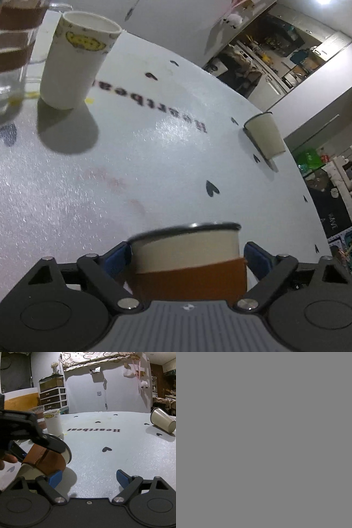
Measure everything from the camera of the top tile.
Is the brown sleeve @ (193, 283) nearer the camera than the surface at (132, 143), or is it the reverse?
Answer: The brown sleeve @ (193, 283) is closest.
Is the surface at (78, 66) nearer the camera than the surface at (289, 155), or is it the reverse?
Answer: The surface at (78, 66) is closest.
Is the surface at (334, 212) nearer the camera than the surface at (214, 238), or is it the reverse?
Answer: The surface at (214, 238) is closest.
